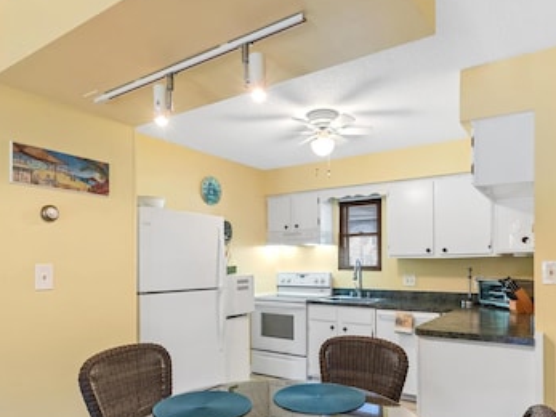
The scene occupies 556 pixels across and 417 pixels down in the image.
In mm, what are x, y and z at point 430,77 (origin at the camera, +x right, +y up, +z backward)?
(942, 783, -2672)

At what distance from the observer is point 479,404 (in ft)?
7.37

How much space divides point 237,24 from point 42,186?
1.32 meters

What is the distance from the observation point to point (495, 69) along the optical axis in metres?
2.52

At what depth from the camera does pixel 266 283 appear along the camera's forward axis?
5.10 m

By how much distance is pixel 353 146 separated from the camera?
422 centimetres

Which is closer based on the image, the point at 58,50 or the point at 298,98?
the point at 58,50

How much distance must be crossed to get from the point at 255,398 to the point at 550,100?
7.25 feet

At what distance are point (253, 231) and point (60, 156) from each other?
2.96 m

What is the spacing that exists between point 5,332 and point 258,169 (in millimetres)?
3625

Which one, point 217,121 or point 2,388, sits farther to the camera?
point 217,121

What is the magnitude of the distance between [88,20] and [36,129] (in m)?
0.86

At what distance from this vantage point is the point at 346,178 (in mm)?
4640

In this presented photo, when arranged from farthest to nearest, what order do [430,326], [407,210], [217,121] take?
[407,210] > [217,121] > [430,326]

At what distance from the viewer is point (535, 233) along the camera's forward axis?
231 cm

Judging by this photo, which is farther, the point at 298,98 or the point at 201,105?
the point at 298,98

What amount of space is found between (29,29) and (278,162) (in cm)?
328

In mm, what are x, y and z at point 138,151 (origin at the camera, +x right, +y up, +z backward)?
(-1241, 474, -3759)

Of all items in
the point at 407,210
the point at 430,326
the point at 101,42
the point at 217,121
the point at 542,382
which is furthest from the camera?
the point at 407,210

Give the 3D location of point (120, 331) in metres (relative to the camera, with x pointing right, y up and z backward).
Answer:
(-0.96, -0.76, -2.43)

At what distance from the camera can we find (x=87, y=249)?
2.32m

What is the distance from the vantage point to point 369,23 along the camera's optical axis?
5.26 ft

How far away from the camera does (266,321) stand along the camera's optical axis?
4.54 meters
